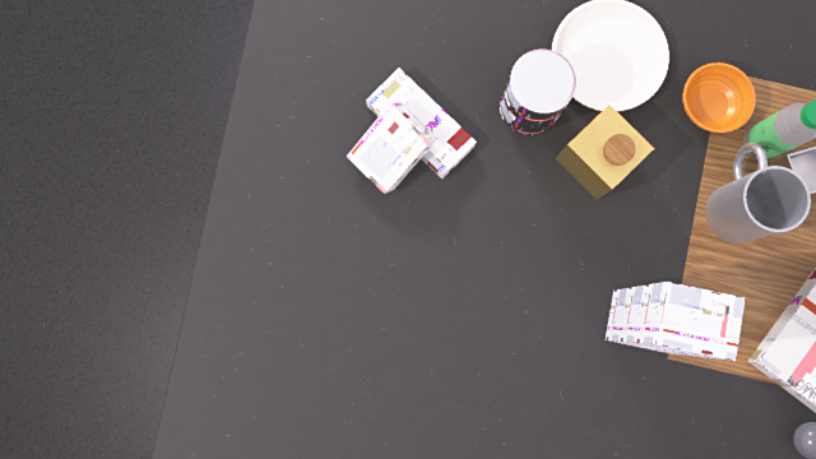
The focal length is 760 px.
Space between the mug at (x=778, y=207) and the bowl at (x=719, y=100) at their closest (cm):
2.8
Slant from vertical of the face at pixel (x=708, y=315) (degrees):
90
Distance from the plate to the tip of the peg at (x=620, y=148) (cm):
1.2
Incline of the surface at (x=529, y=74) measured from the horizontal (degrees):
0
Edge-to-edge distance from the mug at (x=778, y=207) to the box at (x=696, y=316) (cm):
9.8
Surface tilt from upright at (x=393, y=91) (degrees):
90
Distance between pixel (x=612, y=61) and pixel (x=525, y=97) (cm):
18.3
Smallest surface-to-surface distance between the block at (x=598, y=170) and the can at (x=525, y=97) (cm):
3.2
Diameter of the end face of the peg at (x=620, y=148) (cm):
3.5
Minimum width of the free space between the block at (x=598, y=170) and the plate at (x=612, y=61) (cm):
1.0
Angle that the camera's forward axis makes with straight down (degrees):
7
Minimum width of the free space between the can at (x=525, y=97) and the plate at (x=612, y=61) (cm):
0.8
